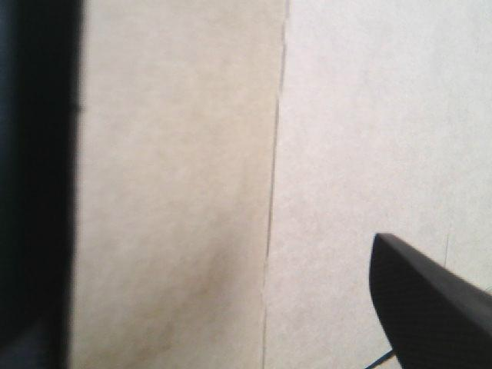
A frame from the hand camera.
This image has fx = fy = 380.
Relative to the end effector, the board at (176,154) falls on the left.
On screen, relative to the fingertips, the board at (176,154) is higher.
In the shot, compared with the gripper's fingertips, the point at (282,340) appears lower.
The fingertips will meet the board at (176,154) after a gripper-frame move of 0.024 m left, 0.030 m up and 0.021 m forward.
